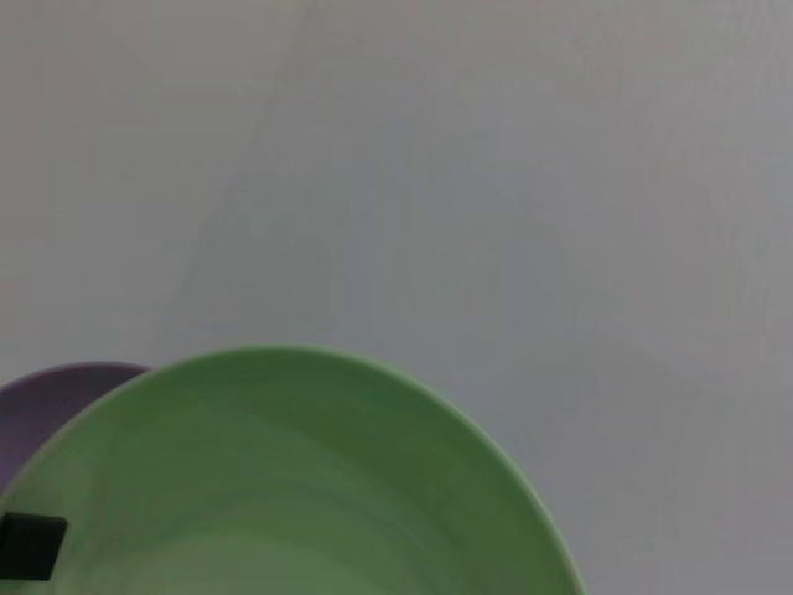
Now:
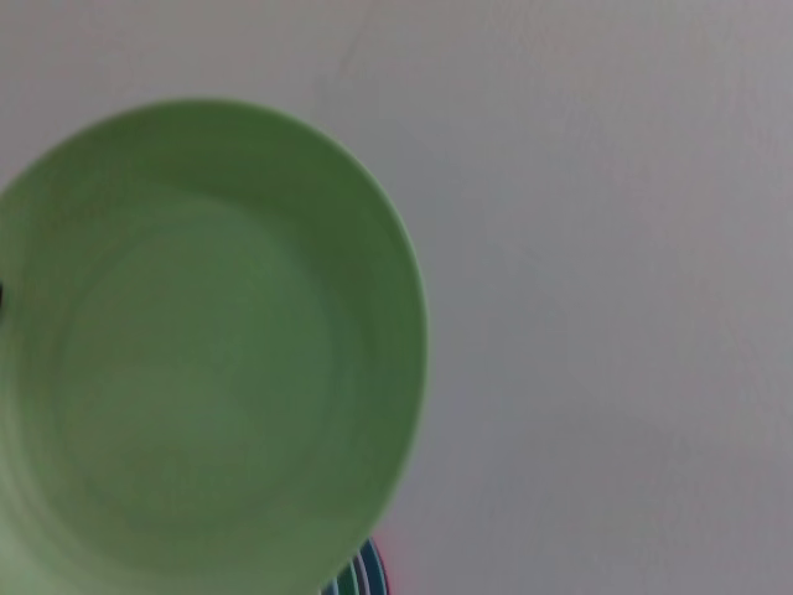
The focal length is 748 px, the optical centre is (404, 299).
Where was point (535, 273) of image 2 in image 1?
[539, 198]
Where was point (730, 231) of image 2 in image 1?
[747, 152]
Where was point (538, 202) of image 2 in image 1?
[542, 122]
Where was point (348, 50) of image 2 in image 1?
out of view
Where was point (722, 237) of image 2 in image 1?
[739, 158]
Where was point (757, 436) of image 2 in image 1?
[769, 368]
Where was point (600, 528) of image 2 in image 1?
[603, 463]
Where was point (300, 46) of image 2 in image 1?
out of view
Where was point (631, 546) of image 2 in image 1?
[635, 480]
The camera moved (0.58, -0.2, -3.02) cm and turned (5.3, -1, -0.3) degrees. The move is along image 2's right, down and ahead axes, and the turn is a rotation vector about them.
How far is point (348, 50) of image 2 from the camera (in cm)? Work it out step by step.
Match in image 1: out of view, so can't triangulate
Depth ≈ 61.0 cm
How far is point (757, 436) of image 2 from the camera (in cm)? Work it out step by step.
Match in image 1: (769, 368)
Lens distortion: small
With the camera's turn undone = (769, 368) rotated by (-5.3, 1, 0.3) degrees = (790, 442)
Shift in x = 790 - 757 = 33 px
Pixels from centre = 790 - 404 = 386 px
Depth = (focal length * move right - pixels from centre * move ahead) / shift = (748 * 0.58 - 386 * (-3.02)) / 33 = (433.84 - (-1165.72)) / 33 = 1599.56 / 33 = 48.5 cm
